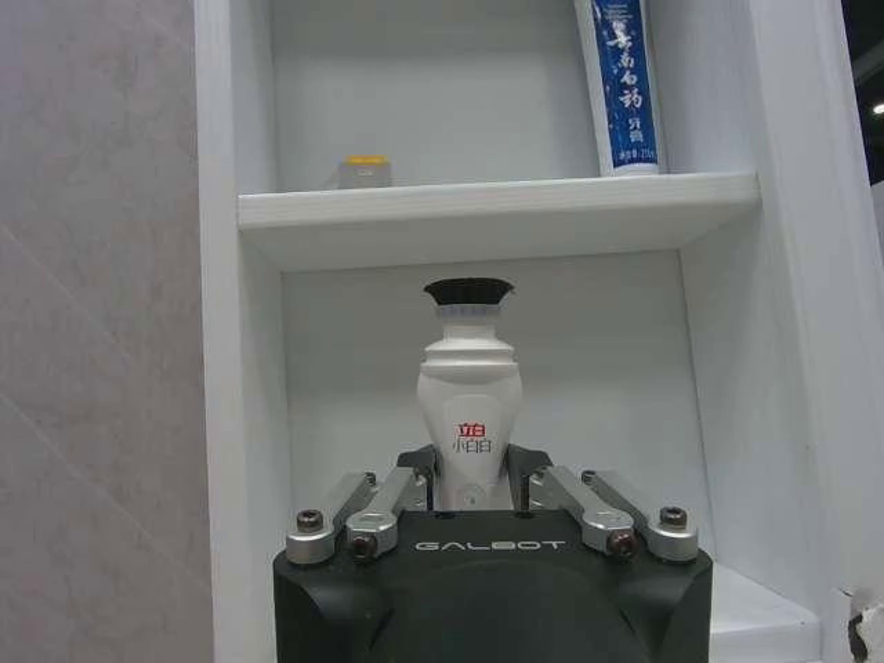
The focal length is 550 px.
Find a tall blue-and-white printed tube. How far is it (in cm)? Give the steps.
Location: (622, 83)
Opposite edges: (588, 90), (654, 81)
Span in pixels = √((654 - 588)² + (90 - 81)²) = 67 px
True span ≈ 3.8 cm
Distance from the camera = focal length · true span / span in pixels = 550 · 3.8 / 67 = 31.2 cm
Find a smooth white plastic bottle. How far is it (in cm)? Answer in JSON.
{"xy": [470, 416], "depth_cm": 20.9}
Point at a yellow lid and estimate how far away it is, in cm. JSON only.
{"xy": [366, 159], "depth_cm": 32.6}
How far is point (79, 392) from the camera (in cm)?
34.1
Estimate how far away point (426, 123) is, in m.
0.358
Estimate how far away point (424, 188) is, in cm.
26.6
